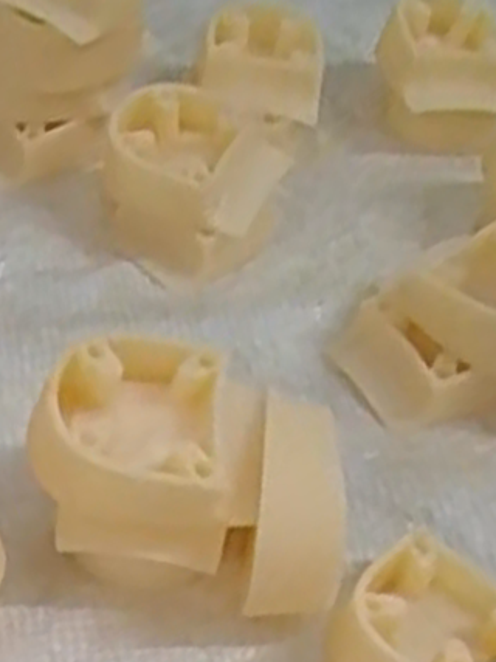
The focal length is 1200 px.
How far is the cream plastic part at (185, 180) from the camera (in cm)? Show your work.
Edge pixels: (191, 84), (192, 278)
Physical size ≈ 7.0 cm
Apparent size = sqrt((192 - 191)^2 + (278 - 84)^2) = 194 px
Depth = focal length * physical size / apparent size = 1200 * 7.0 / 194 = 43.3 cm
